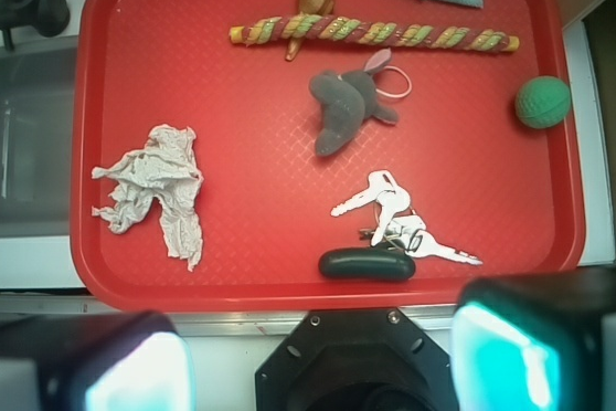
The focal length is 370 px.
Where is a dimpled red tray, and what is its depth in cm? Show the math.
Pixel: (209, 265)
Opposite edges: (73, 135), (573, 119)
Apparent size = sqrt((573 - 73)**2 + (135 - 119)**2) = 500 px
True size ~ 41.9 cm
Depth = focal length * true size / apparent size = 370 * 41.9 / 500 = 31.0 cm
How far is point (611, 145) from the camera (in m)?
0.312
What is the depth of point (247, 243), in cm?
29.9
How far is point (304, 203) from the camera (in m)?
0.303
